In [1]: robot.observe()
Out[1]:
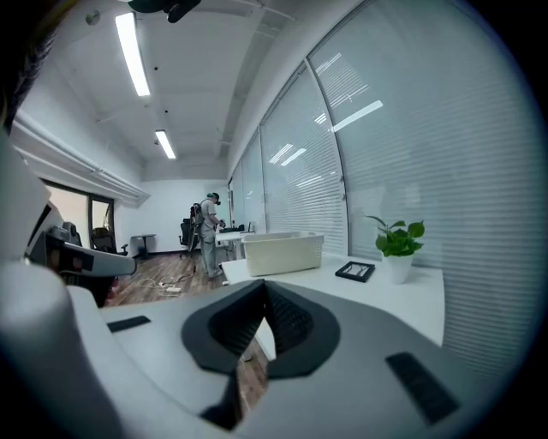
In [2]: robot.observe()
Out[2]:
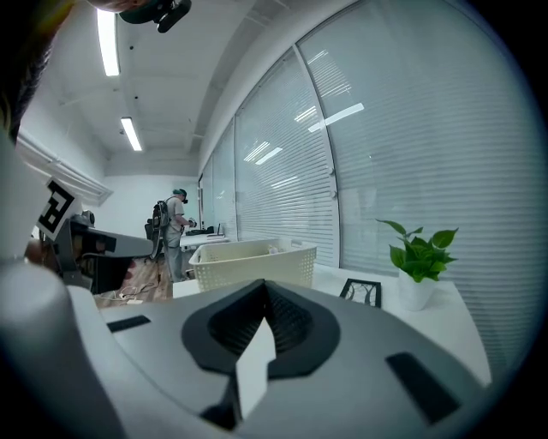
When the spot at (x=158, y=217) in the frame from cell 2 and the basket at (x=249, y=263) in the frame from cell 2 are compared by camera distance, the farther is the spot at (x=158, y=217) in the frame from cell 2.
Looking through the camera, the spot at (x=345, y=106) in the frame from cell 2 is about 17.7 inches away.
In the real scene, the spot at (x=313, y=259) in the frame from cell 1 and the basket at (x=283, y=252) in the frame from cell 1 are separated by 5.7 inches, point to point.
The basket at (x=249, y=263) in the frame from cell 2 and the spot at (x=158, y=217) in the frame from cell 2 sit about 95.2 inches from each other.
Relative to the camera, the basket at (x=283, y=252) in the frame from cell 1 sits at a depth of 19.7 inches.
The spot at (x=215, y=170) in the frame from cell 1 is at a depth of 172.2 inches.
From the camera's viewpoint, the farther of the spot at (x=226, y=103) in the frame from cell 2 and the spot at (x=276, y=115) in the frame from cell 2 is the spot at (x=226, y=103) in the frame from cell 2.
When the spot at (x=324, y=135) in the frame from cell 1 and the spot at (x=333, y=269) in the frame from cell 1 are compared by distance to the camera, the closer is the spot at (x=333, y=269) in the frame from cell 1.
